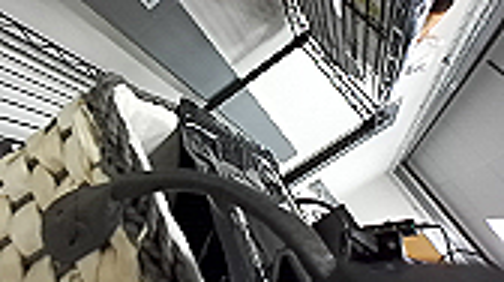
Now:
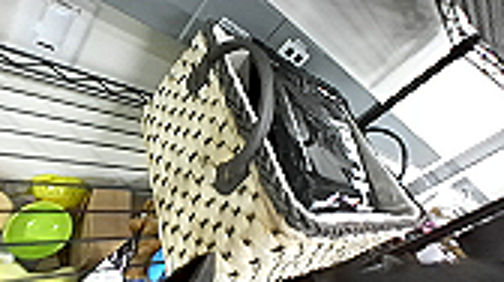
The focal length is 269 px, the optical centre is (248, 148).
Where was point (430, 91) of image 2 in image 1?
[284, 81]
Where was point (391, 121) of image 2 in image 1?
[250, 100]
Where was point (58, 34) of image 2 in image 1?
out of view
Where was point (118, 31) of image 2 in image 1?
out of view
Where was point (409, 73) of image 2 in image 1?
[265, 58]
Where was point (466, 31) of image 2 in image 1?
[303, 23]
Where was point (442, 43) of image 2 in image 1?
[290, 36]
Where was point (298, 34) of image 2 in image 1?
out of view
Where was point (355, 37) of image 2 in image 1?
[213, 2]
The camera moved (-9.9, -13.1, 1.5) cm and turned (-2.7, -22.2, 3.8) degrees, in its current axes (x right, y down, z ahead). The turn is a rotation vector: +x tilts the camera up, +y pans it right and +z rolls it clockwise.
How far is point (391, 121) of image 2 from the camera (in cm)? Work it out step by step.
Same point in image 1: (250, 100)
Lens distortion: small
With the camera's turn undone = (250, 100) rotated by (2.7, 22.2, -3.8) degrees = (357, 78)
Shift in y = 78 − 121 = -43 px
Pixels from centre = 78 − 148 = -70 px
Depth = (focal length × move down − pixels from centre × move ahead) ÷ shift = (269 × (-13.1) − (-70) × 1.5) ÷ (-43) = (-3523.9 − (-105)) ÷ (-43) = -3418.9 ÷ (-43) = 79.5 cm
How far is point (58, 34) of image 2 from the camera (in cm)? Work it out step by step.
Same point in image 1: out of view, so can't triangulate
Estimated depth ≈ 38.4 cm
